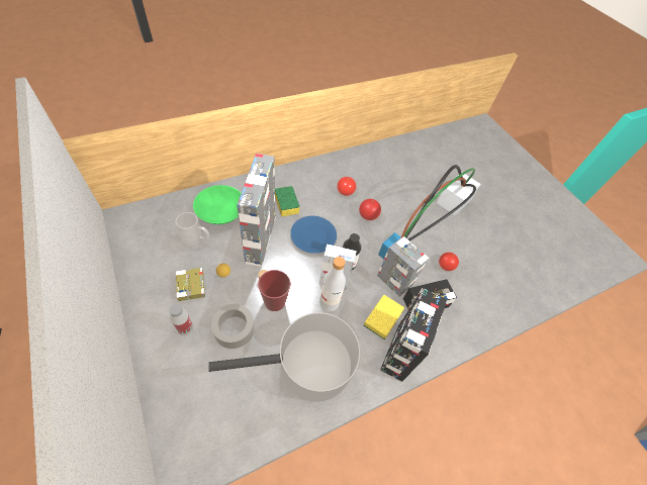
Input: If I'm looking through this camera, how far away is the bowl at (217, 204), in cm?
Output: About 132 cm from the camera.
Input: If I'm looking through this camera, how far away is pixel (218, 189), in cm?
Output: About 132 cm from the camera.
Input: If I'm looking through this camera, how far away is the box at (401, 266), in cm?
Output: About 108 cm from the camera.
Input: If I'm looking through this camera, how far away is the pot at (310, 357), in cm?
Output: About 104 cm from the camera.
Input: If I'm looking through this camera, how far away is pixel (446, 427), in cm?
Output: About 155 cm from the camera.
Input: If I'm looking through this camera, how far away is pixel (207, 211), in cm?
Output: About 129 cm from the camera.
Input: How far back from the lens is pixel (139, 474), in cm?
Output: Its depth is about 75 cm.
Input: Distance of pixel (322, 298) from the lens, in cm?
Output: Roughly 109 cm from the viewpoint.
